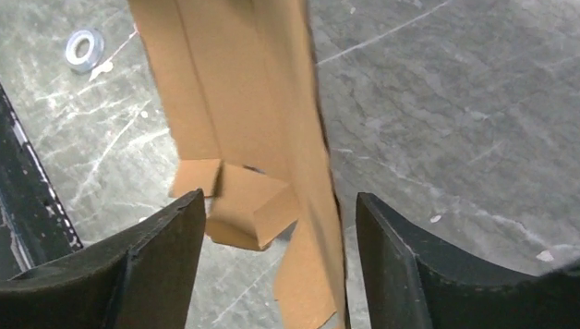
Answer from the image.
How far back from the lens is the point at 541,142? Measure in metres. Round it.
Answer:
Depth: 0.28 metres.
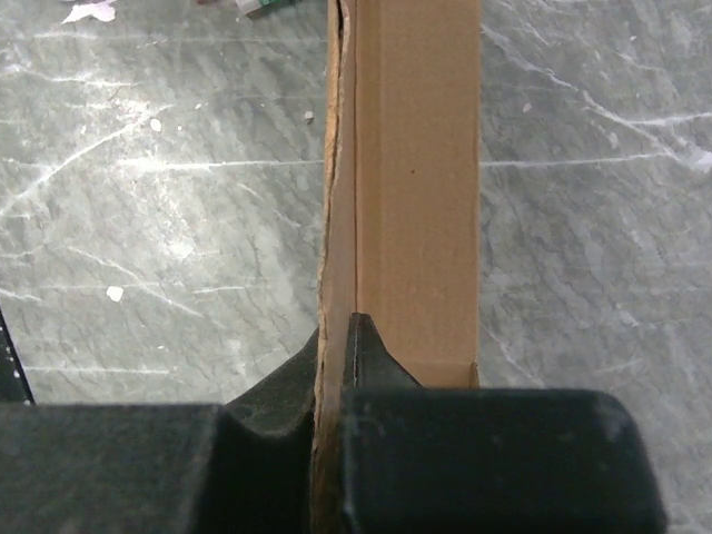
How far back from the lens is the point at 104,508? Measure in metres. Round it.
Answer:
Depth: 0.03 metres.
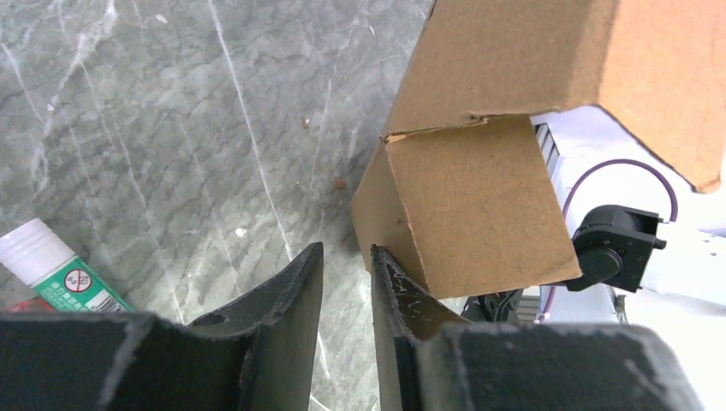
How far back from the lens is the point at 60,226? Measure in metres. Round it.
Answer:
Depth: 0.17 metres.
